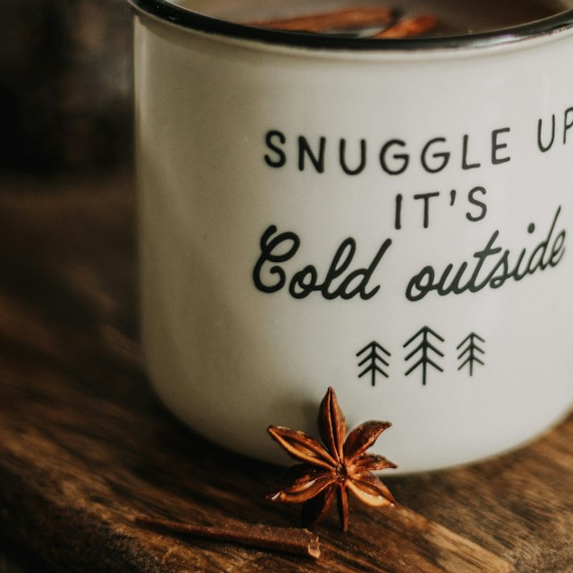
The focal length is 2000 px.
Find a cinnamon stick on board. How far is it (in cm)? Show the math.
Pixel: (241, 534)
Opposite edges: (133, 521), (320, 545)
Apparent size = √((320 - 133)² + (545 - 521)²) = 189 px
True size ≈ 3.2 cm
Distance from the camera = focal length · true size / apparent size = 2000 · 3.2 / 189 = 33.9 cm
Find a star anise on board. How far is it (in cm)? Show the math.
Pixel: (333, 464)
Opposite edges: (333, 388), (343, 530)
Apparent size = √((343 - 333)² + (530 - 388)²) = 142 px
True size ≈ 2.5 cm
Distance from the camera = focal length · true size / apparent size = 2000 · 2.5 / 142 = 35.2 cm
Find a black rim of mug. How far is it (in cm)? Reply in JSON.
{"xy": [355, 43], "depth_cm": 32.9}
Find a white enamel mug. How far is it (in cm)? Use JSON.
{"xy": [403, 186], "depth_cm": 33.9}
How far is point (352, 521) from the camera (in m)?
0.35
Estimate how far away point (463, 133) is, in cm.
33.9
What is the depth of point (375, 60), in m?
0.33
